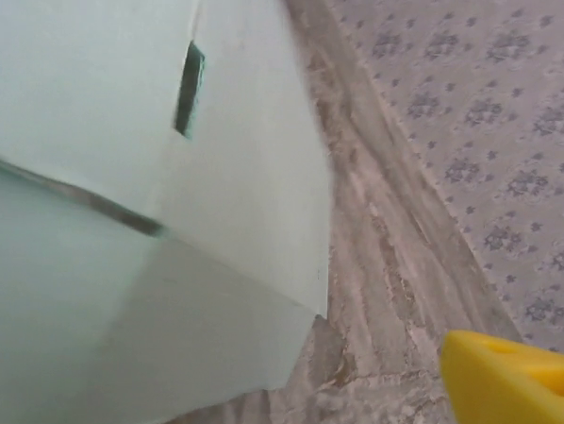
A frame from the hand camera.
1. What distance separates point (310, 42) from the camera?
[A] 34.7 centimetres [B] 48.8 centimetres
B
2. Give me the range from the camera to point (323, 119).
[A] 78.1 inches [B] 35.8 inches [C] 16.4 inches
C
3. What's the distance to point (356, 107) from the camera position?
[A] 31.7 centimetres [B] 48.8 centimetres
B
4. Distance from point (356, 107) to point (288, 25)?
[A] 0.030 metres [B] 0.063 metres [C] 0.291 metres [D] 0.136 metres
D
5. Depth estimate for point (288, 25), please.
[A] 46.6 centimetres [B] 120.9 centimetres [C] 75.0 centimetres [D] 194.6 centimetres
A
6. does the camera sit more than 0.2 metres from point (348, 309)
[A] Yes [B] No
A
